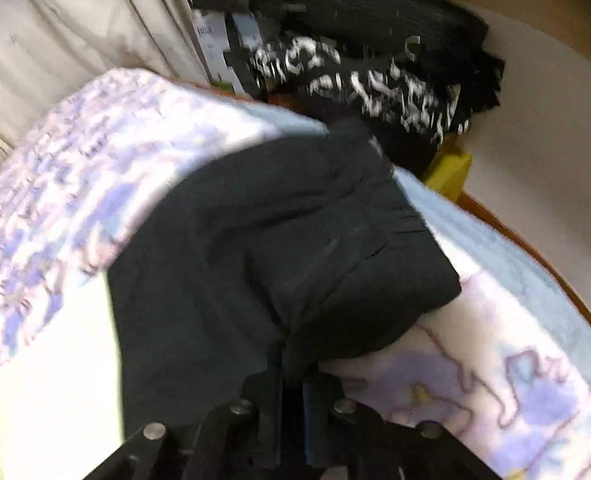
1. how far is it the point at (337, 152) to the point at (447, 116)
Measure in centimeters.
approx 44.1 centimeters
2. What depth would a depth sensor at the camera report for the point at (184, 168) in centimeters?
About 19.6 centimeters from the camera.
3. Can you estimate how far the point at (158, 199) is from the point at (249, 209) in centimeters?
8.6 centimeters or so.
4. How far away does the point at (158, 199) sit from the point where this was shot in centimeters?
I'd estimate 18.3 centimeters.
